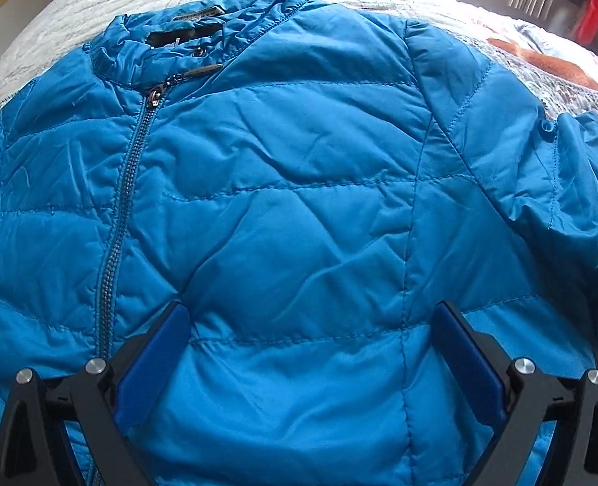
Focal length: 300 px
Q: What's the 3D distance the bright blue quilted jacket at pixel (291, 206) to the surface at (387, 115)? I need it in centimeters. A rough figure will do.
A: Around 7 cm.
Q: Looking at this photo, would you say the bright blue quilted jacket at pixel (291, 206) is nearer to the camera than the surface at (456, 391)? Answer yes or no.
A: No
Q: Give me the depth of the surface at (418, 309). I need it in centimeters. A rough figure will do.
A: Approximately 10 cm.
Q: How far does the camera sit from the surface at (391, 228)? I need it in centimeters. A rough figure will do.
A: Its depth is about 11 cm.
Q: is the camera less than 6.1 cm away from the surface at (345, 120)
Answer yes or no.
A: No
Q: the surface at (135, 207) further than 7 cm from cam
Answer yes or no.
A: Yes
